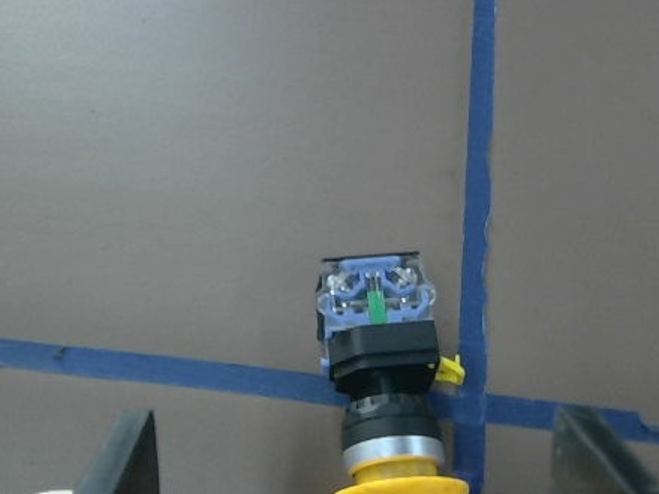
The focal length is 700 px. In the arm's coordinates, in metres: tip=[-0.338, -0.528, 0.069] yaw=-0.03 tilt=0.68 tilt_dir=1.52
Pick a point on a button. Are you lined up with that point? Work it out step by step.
Button: pixel (384, 385)
Spot straight below the gripper: (344, 471)
Error right in the image ≈ 0.012 m
Error up in the image ≈ 0.024 m
Image right, in the arm's axes = (cos(yaw), sin(yaw)) = (cos(-0.03), sin(-0.03)) = (1.000, -0.030)
Image up, in the arm's axes = (-sin(yaw), cos(yaw)) = (0.030, 1.000)
Move = error right × image right + error up × image up = 0.012 × (1.000, -0.030) + 0.024 × (0.030, 1.000) = (0.013, 0.024) m
New position = tip + move = (-0.338, -0.528) + (0.013, 0.024) = (-0.325, -0.504) m
Length of the move = √(0.013² + 0.024²) = 0.027 m
Lined up (within 0.02 m)? 0.027 ≥ 0.02, so no
